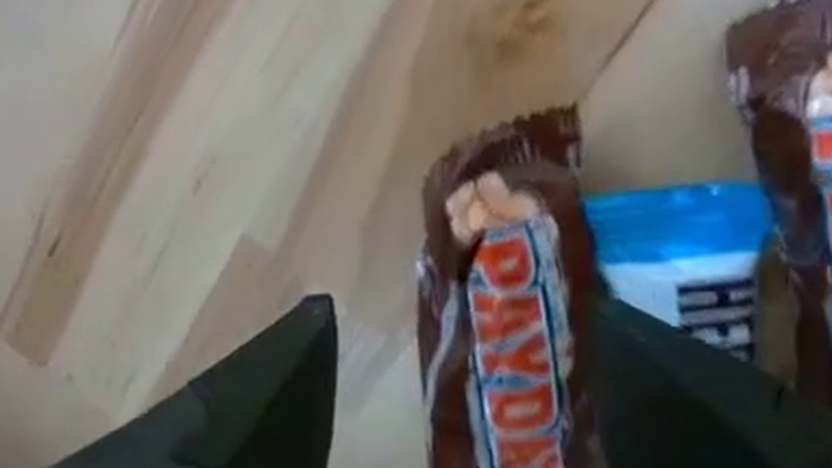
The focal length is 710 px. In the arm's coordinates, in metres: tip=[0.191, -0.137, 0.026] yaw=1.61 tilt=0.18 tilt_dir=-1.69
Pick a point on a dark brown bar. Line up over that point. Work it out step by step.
Dark brown bar: pixel (506, 338)
Going straight down, the gripper lands at: (471, 286)
Gap right in the image ≈ 0.007 m
Gap up in the image ≈ -0.008 m
Image right, in the arm's axes = (cos(yaw), sin(yaw)) = (cos(1.61), sin(1.61)) = (-0.039, 0.999)
Image up, in the arm's axes = (-sin(yaw), cos(yaw)) = (-0.999, -0.039)
Move = gap right × image right + gap up × image up = 0.007 × (-0.039, 0.999) + (-0.008) × (-0.999, -0.039) = (0.008, 0.007) m
Goal = tip + move = (0.191, -0.137) + (0.008, 0.007) = (0.199, -0.130) m
Distance to move = √(0.008² + 0.007²) = 0.011 m
Already lined up (within 0.02 m)? 0.011 < 0.02, so yes
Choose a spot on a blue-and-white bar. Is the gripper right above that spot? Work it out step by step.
Blue-and-white bar: pixel (680, 266)
Going straight down, the gripper lands at: (471, 286)
Gap right in the image ≈ 0.036 m
Gap up in the image ≈ 0.005 m
Image right, in the arm's axes = (cos(yaw), sin(yaw)) = (cos(1.61), sin(1.61)) = (-0.039, 0.999)
Image up, in the arm's axes = (-sin(yaw), cos(yaw)) = (-0.999, -0.039)
Move = gap right × image right + gap up × image up = 0.036 × (-0.039, 0.999) + 0.005 × (-0.999, -0.039) = (-0.006, 0.036) m
Goal = tip + move = (0.191, -0.137) + (-0.006, 0.036) = (0.185, -0.101) m
Distance to move = √((-0.006)² + 0.036²) = 0.036 m
Lined up (within 0.02 m)? 0.036 ≥ 0.02, so no
